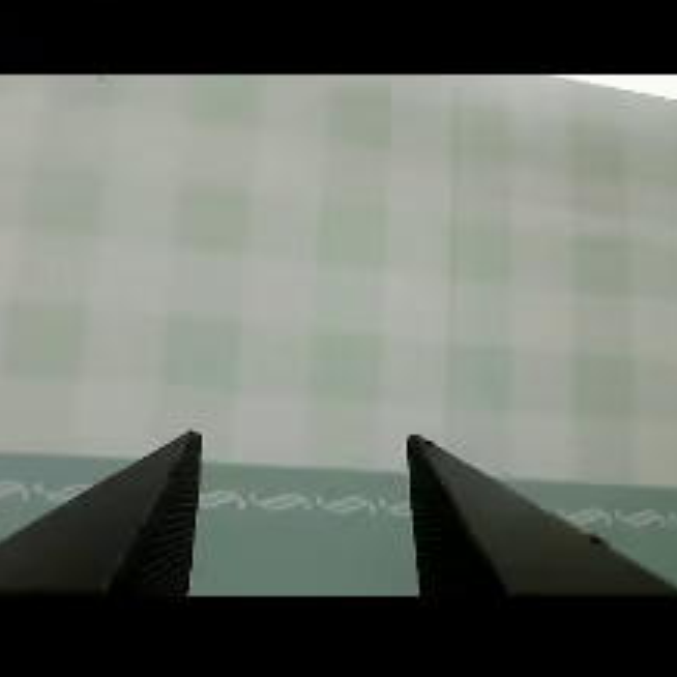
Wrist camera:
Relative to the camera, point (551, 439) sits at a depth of 429 mm.
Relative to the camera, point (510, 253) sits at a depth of 448 mm.
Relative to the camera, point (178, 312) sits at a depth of 393 mm.
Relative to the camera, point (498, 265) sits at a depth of 444 mm.
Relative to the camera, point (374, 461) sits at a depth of 401 mm.
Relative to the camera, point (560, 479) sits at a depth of 426 mm.
